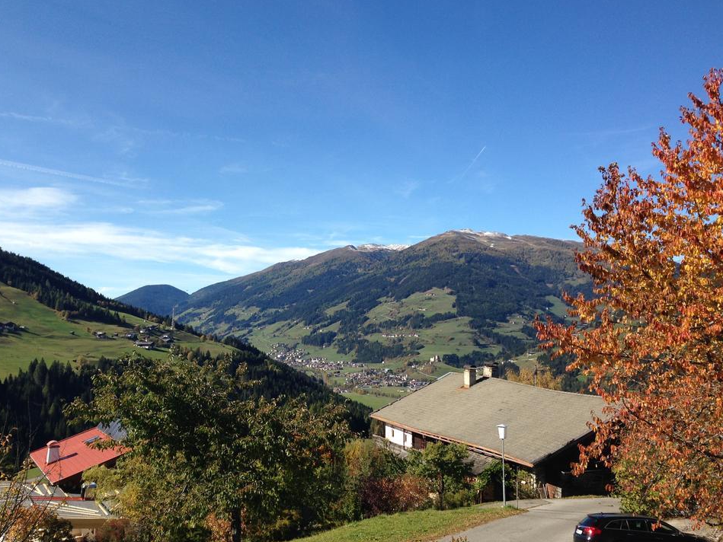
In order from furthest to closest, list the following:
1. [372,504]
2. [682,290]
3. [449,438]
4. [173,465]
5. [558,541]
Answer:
[449,438] > [372,504] > [558,541] > [173,465] > [682,290]

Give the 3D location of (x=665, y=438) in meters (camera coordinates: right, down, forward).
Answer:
(5.96, 3.28, 9.48)

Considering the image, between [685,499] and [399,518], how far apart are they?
1657 centimetres

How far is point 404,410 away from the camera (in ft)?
154

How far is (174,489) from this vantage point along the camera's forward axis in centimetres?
1393

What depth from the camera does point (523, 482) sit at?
29.6 metres

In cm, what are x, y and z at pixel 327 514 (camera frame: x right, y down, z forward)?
(-188, 1344, 2691)

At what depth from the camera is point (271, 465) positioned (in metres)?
14.3

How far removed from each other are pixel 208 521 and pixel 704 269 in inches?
866

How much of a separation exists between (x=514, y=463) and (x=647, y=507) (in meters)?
11.6

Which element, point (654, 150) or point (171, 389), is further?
point (171, 389)

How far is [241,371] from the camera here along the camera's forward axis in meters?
16.8

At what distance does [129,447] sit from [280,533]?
49.6 feet

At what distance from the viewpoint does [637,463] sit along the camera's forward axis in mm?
10632

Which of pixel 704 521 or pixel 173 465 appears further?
pixel 173 465

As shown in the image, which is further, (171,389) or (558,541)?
(558,541)

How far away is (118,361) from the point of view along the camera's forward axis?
16279mm

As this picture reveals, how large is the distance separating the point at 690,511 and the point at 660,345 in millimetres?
5513

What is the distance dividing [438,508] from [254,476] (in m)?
18.1

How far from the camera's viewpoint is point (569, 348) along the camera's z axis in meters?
9.53

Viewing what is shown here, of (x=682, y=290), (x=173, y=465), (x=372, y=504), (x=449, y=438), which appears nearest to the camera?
(x=682, y=290)

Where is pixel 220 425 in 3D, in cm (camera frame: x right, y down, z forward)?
(-422, 463, 1473)

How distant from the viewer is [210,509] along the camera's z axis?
1375cm
